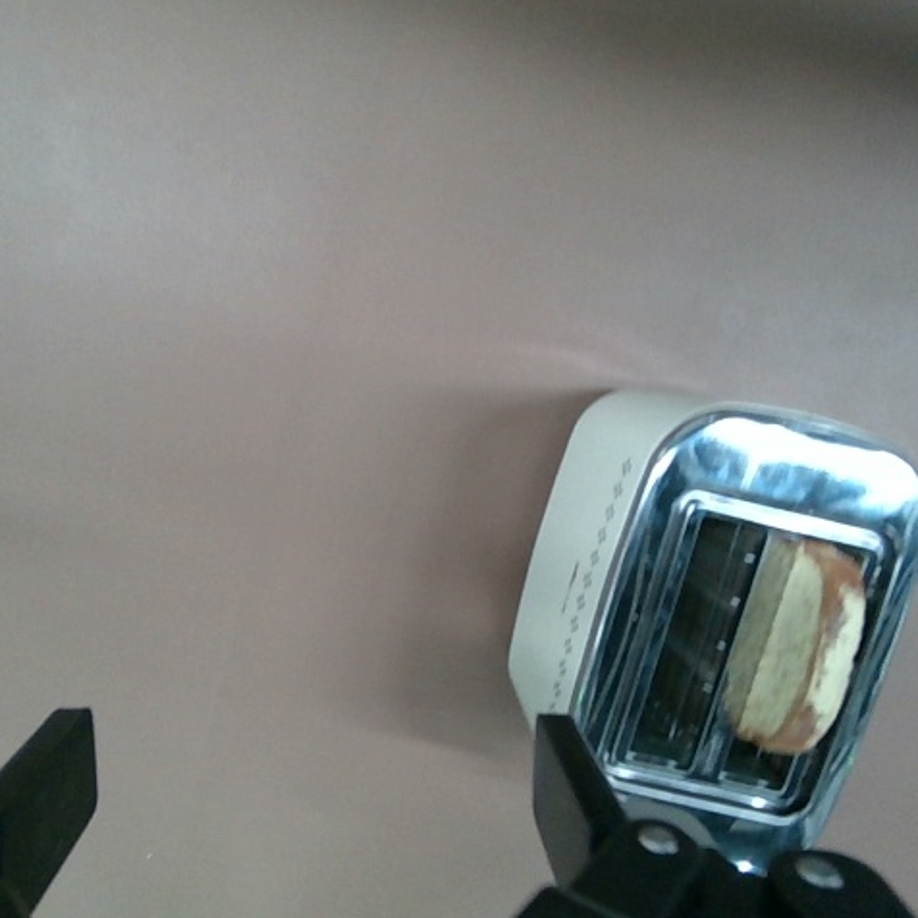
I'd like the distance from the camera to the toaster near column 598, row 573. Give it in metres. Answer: 0.401 m.
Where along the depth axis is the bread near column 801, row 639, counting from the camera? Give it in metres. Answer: 0.358 m.
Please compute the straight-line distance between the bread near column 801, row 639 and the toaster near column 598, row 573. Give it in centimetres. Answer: 9.9 cm.
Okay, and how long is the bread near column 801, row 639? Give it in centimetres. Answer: 11.0 cm.
